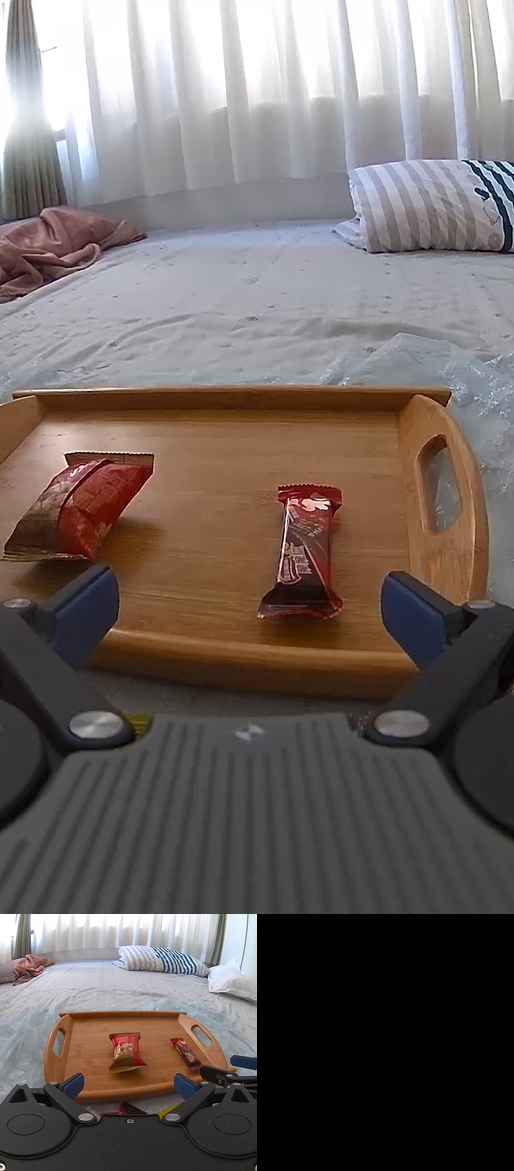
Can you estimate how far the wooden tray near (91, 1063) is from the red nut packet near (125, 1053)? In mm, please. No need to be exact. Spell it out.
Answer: seventy-one millimetres
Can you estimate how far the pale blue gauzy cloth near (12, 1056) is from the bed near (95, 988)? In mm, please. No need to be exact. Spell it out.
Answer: four hundred forty-six millimetres
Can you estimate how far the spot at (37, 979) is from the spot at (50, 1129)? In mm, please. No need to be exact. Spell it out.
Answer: one thousand two millimetres
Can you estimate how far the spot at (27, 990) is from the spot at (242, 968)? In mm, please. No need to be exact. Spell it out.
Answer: one thousand eight hundred twenty-six millimetres
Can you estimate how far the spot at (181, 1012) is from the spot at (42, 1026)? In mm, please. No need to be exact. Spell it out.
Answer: four hundred twelve millimetres
